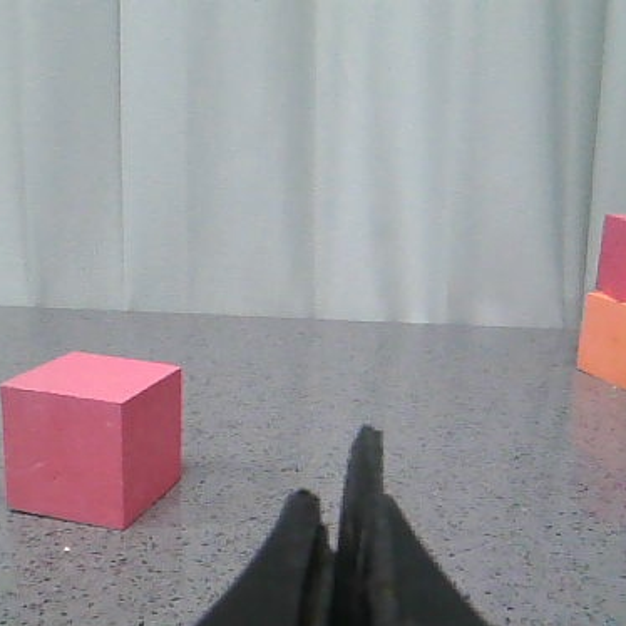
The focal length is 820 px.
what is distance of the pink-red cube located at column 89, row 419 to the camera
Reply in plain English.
The camera is separated from the pink-red cube located at column 89, row 419 by 0.358 m.
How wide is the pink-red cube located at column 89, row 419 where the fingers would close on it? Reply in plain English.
For the pink-red cube located at column 89, row 419, the width is 0.082 m.
